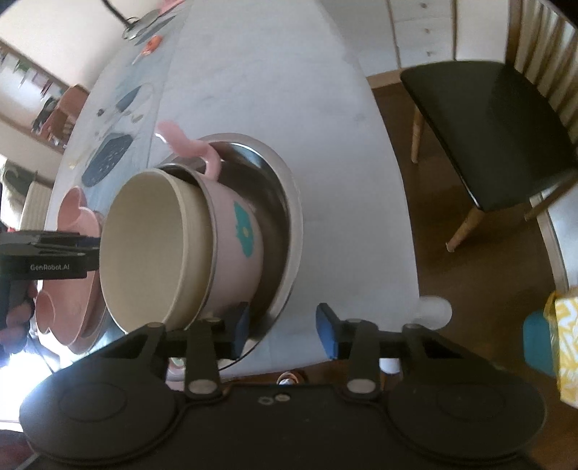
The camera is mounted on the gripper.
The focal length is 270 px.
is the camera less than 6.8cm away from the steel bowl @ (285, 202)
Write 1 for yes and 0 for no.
0
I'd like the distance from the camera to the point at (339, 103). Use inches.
9.2in, roughly.
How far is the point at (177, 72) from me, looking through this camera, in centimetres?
The point at (177, 72) sits about 39.3cm away.
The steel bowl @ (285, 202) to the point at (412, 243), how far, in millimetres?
Roughly 101mm.
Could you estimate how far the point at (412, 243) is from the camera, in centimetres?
About 18.1cm from the camera.
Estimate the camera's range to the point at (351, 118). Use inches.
I'd estimate 8.9in.
